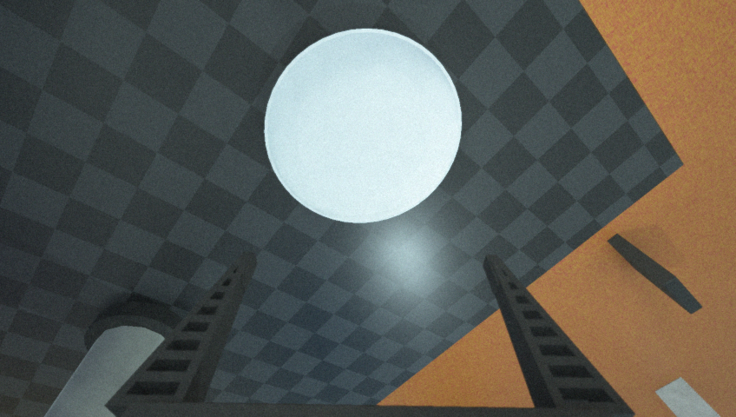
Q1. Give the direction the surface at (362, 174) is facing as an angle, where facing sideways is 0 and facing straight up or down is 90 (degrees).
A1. 90°

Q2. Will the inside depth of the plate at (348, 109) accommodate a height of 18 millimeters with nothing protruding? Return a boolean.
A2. false

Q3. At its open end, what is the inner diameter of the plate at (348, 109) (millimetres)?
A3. 149 millimeters

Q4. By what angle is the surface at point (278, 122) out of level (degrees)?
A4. 25°

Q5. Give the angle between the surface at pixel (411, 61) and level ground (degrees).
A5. 21°

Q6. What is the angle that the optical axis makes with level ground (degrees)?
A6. 58°

